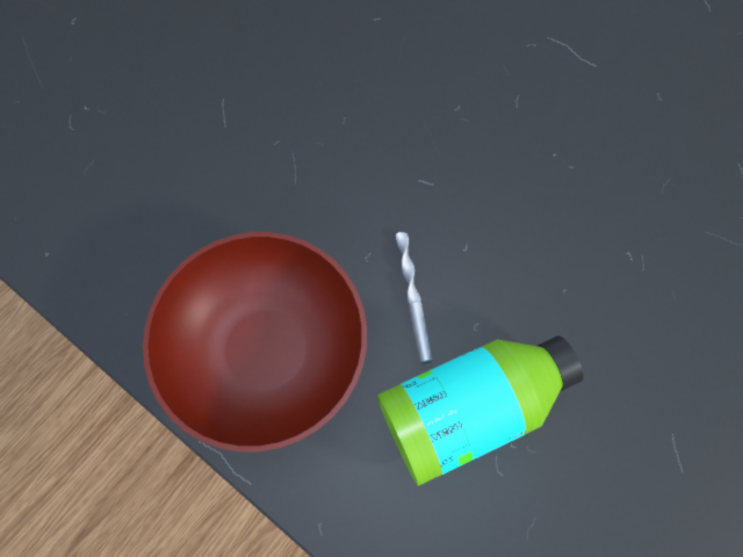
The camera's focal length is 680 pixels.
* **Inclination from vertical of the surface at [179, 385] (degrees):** 35
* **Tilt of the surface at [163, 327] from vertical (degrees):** 22
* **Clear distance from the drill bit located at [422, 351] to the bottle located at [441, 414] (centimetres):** 1.4
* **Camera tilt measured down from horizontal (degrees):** 73
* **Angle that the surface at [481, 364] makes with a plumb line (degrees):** 54
